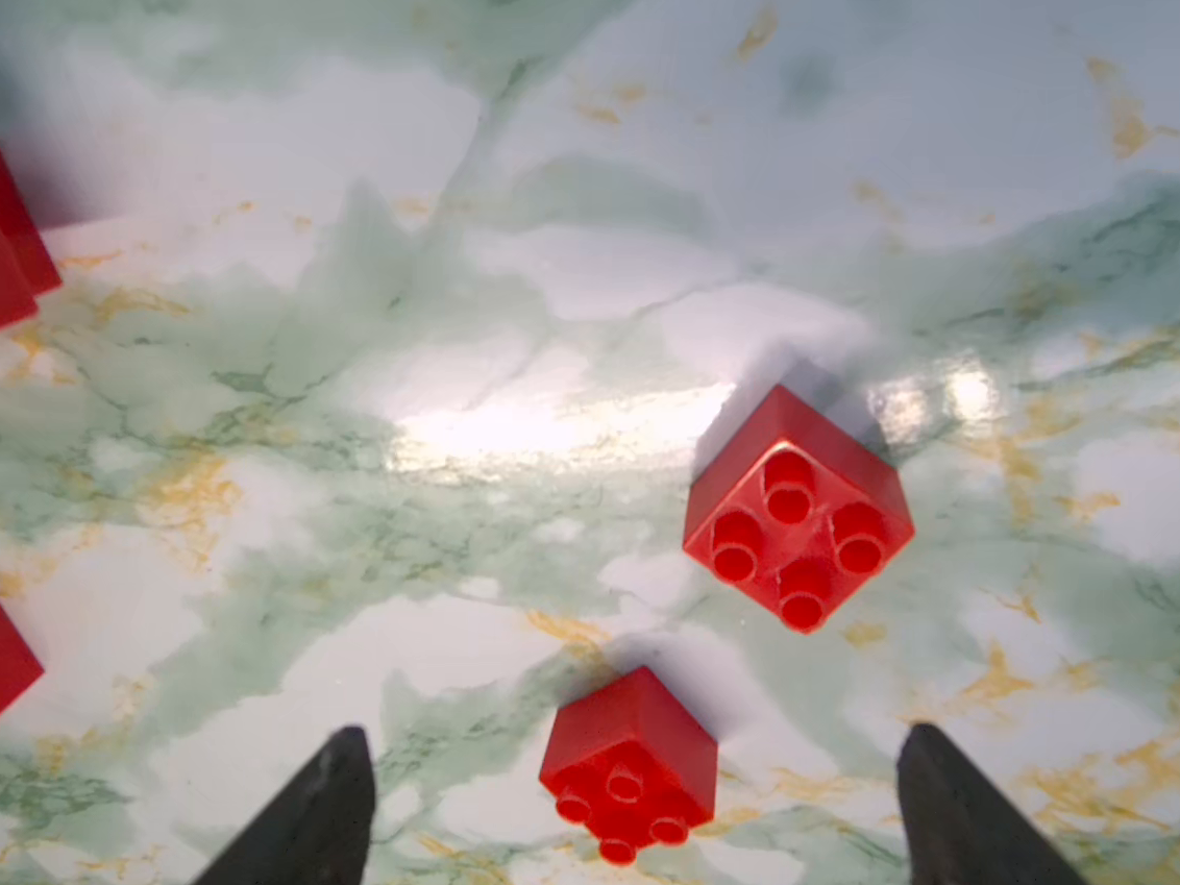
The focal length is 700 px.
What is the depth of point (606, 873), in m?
0.205
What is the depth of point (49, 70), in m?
0.137
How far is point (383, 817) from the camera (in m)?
0.212
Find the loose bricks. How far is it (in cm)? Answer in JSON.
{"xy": [627, 763], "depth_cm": 16.1}
